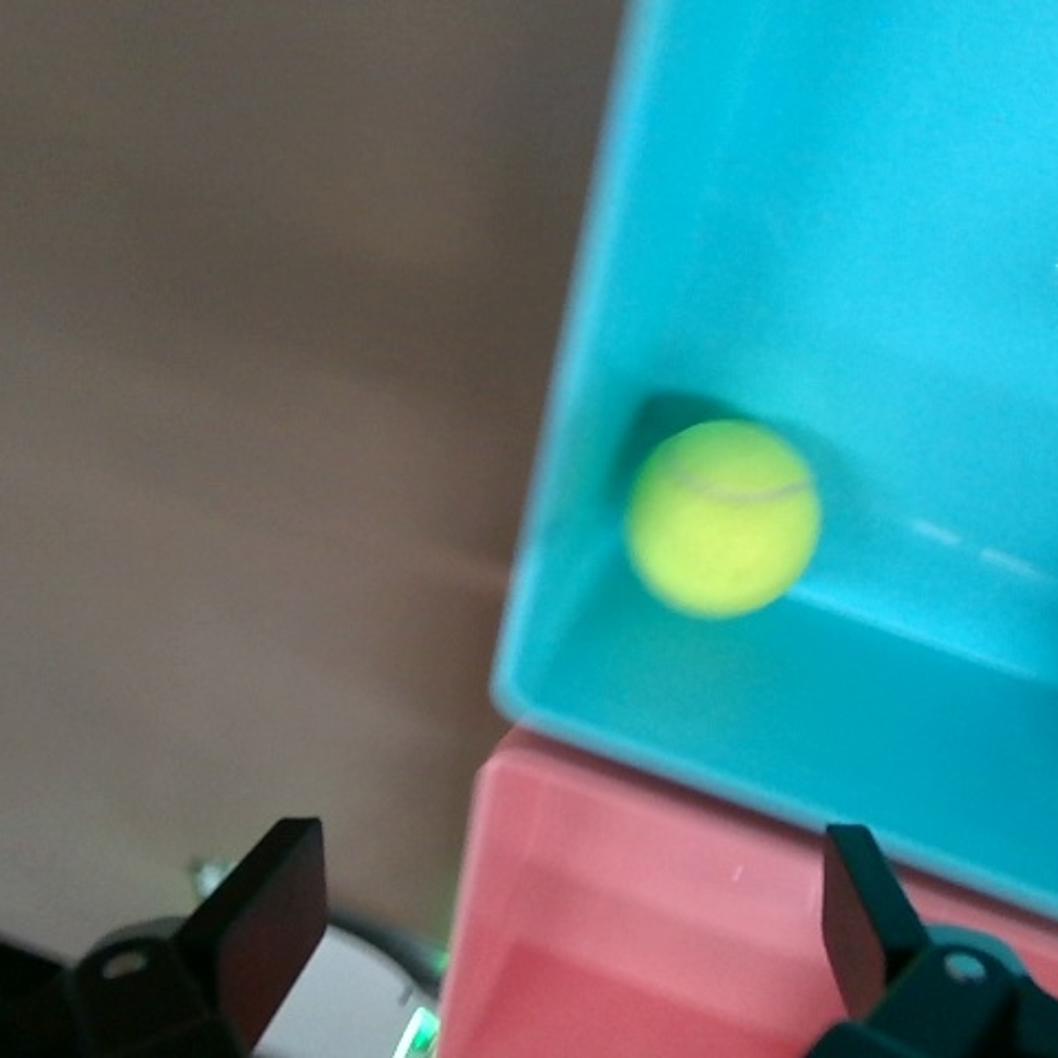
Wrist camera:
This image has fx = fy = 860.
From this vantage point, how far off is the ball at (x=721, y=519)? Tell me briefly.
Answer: Relative to the camera, the ball at (x=721, y=519) sits at a depth of 266 millimeters.
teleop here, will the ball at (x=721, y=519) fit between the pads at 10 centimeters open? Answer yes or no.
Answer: Yes.
